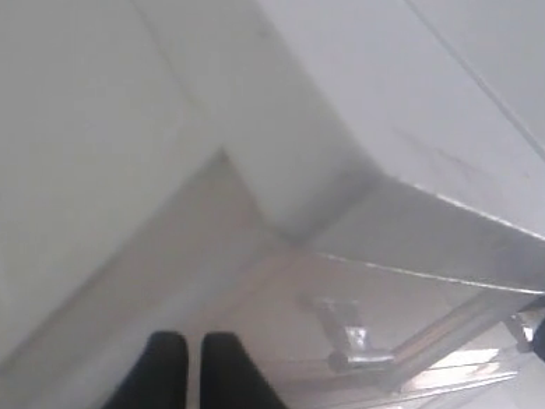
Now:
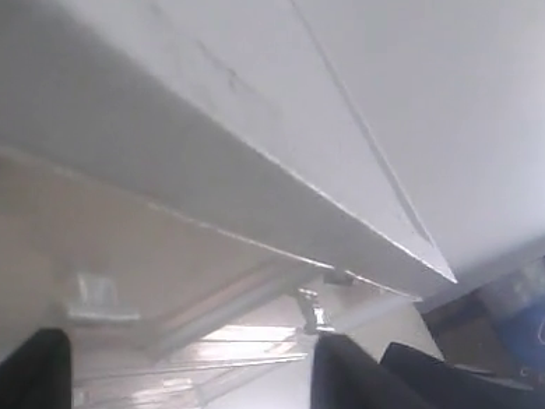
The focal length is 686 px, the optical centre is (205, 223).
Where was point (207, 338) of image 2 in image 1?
[431, 369]
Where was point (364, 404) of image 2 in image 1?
on the gripper
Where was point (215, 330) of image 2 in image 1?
[440, 361]
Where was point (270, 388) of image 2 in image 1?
out of view
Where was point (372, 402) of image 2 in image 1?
on the gripper
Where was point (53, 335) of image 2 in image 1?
on the gripper
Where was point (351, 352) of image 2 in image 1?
on the gripper
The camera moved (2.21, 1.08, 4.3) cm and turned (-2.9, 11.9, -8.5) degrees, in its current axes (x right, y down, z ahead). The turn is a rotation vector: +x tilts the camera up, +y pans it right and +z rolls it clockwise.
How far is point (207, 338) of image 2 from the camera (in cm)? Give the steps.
In image 1: (431, 369)
Lens distortion: small
Without the rotation = (431, 369) rotated by (2.9, -11.9, 8.5) degrees = (260, 348)
Disparity in x = 260 − 207 = 53 px
Pixels from centre = 260 − 205 = 55 px
Depth = (focal length × move right − pixels from centre × move ahead) ÷ disparity = (686 × 2.21 − 55 × 4.3) ÷ 53 = (1516.06 − 236.5) ÷ 53 = 1279.56 ÷ 53 = 24.1 cm
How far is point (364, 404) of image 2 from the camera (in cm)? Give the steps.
In image 1: it moves with the camera, so can't triangulate
Depth by eye ≈ 9.4 cm
